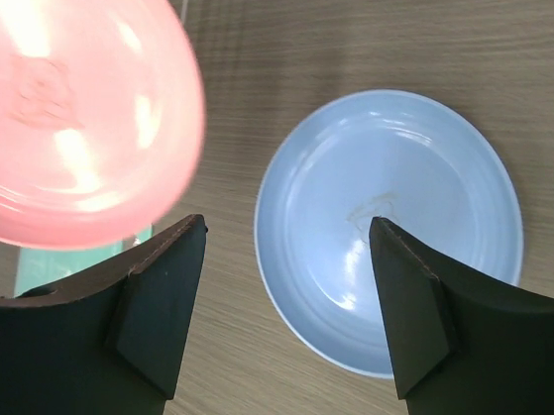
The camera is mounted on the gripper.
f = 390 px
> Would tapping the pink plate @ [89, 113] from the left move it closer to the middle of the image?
yes
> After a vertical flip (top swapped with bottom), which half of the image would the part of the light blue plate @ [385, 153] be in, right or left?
right
